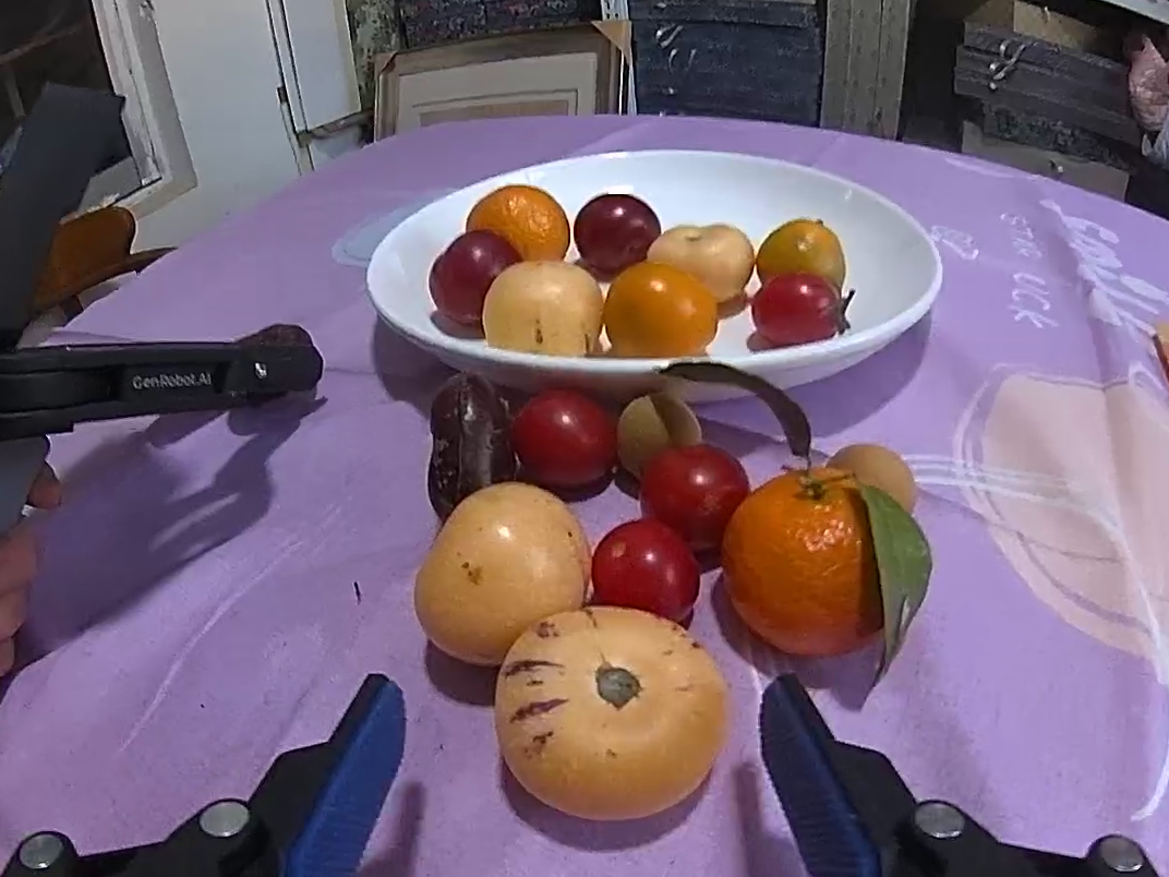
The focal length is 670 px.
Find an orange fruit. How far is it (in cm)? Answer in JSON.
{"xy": [798, 552], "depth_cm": 14.1}
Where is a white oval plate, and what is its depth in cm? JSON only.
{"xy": [890, 252], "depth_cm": 27.2}
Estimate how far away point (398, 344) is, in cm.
29.3
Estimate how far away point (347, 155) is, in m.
0.657
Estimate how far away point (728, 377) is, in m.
0.172
